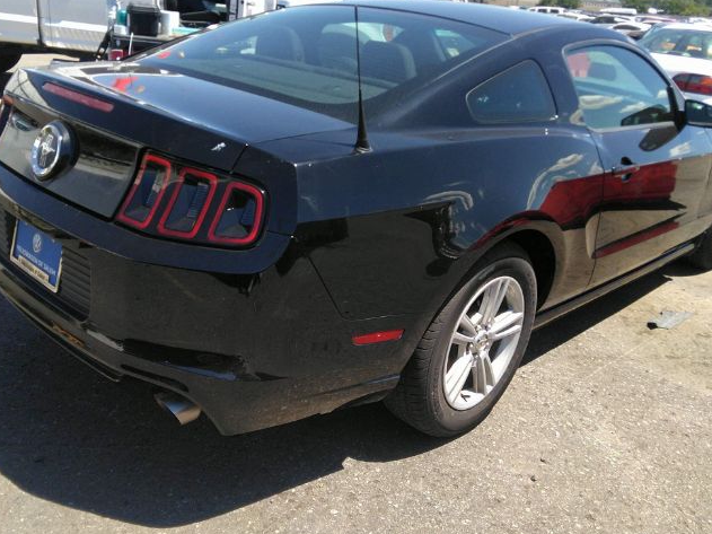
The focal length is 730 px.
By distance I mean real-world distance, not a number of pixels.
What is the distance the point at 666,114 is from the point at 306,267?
2740mm

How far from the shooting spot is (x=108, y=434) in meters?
2.63

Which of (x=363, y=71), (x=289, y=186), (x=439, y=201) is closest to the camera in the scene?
(x=289, y=186)

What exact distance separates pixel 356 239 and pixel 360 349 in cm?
36

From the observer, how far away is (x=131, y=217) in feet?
6.86

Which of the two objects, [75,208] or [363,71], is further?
[363,71]

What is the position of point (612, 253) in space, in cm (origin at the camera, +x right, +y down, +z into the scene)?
(121, -7, 349)

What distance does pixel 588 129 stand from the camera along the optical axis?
10.5 ft

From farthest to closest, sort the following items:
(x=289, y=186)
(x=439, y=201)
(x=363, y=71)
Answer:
(x=363, y=71), (x=439, y=201), (x=289, y=186)

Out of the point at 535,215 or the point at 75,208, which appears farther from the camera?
the point at 535,215

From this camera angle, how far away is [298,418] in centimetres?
233

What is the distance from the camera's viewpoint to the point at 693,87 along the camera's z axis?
8.52 meters

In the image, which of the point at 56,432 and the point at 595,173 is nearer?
the point at 56,432

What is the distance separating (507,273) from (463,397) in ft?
1.65

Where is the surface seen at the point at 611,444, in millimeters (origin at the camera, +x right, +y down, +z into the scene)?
(1023, 709, 3005)

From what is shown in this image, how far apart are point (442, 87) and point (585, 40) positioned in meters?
1.13

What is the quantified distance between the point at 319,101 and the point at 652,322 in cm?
265

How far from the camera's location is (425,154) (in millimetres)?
2382

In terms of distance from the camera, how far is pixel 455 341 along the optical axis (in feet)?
8.83

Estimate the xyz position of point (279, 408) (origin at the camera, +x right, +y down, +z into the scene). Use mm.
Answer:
(-232, 424, 2231)

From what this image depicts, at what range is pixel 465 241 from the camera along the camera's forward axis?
2460mm

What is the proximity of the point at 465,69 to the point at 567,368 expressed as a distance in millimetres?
1600

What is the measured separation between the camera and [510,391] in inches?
130
